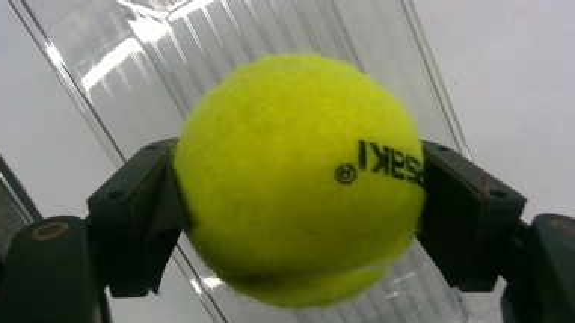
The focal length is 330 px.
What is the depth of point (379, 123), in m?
0.079
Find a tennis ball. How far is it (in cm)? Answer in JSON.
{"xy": [298, 162], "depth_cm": 7.2}
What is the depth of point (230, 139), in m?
0.078
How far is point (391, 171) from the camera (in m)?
0.078
